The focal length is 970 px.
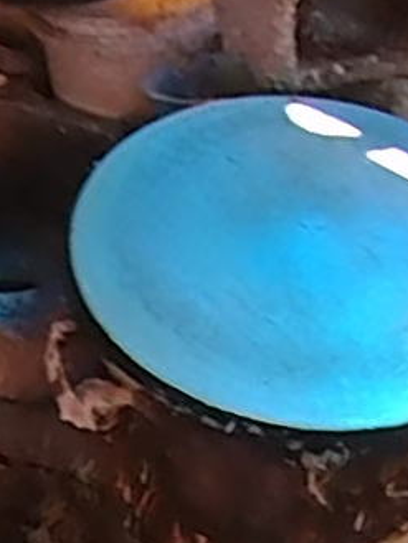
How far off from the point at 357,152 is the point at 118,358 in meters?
0.307

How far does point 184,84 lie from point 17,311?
426 millimetres

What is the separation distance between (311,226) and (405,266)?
0.082m

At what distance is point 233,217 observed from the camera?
0.799 metres

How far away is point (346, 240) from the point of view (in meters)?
0.775

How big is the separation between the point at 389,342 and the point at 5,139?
0.710 m

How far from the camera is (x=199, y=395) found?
680 mm

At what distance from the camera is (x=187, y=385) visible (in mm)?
684

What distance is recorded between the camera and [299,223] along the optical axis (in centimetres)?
79.1

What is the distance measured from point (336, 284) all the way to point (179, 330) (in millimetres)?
128

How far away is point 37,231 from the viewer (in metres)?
1.292

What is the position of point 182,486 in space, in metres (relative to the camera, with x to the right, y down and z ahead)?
(-0.018, 0.178, 0.791)

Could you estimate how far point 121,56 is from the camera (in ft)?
3.931

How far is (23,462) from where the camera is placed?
114.6 cm

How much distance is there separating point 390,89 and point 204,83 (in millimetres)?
289

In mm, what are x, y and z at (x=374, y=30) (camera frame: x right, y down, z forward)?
(182, -256, 1054)

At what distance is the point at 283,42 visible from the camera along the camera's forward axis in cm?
100.4

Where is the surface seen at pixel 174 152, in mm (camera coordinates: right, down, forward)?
(-25, -103, 860)
